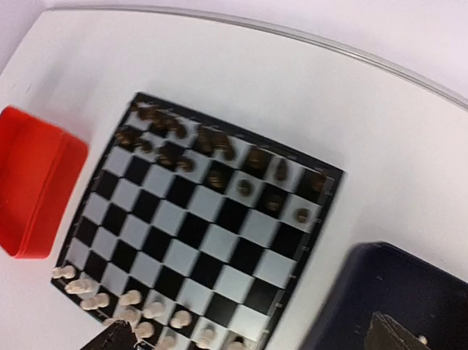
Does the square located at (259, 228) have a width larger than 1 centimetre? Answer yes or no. yes
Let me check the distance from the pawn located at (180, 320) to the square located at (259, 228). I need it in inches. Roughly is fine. Roughly 5 inches in a straight line.
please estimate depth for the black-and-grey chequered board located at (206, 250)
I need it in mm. The camera is 289 millimetres from the black-and-grey chequered board located at (206, 250).
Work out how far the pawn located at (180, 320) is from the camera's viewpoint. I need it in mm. It's roughly 272 millimetres from the lens.
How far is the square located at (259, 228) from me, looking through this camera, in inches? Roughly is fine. 11 inches from the camera.
